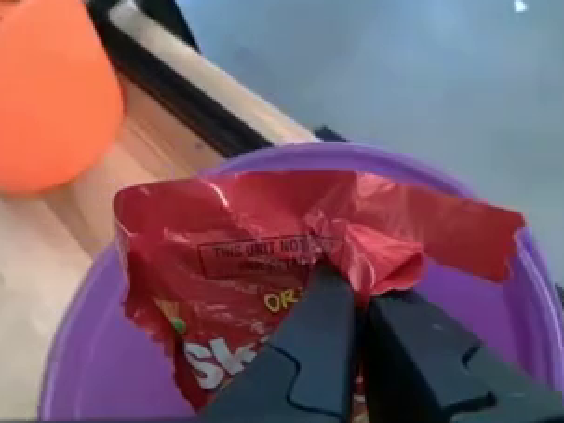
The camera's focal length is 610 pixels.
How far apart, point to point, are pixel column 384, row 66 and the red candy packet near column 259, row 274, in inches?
59.4 inches
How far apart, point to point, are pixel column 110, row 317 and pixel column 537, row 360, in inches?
5.1 inches
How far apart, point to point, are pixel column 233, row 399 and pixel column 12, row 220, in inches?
13.9 inches
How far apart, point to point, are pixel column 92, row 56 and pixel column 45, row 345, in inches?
6.5 inches
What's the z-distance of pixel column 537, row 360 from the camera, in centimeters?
17.5 centimeters
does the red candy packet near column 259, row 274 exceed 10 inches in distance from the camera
no
